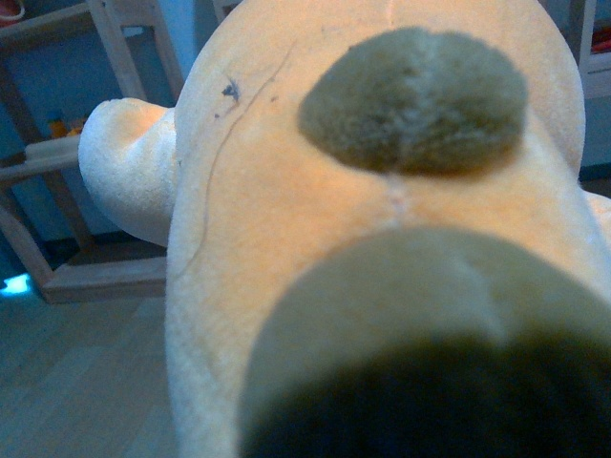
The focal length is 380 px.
point 303,55 to the paler cream limb at 125,162 dist - 70 mm
point 567,78 or point 342,82 nearer camera - point 342,82
point 368,327 camera depth - 60 mm
which nearer point 439,357 or the paler cream limb at 125,162 - point 439,357
point 272,79 camera depth - 77 mm
point 303,55 distance to camera - 78 mm
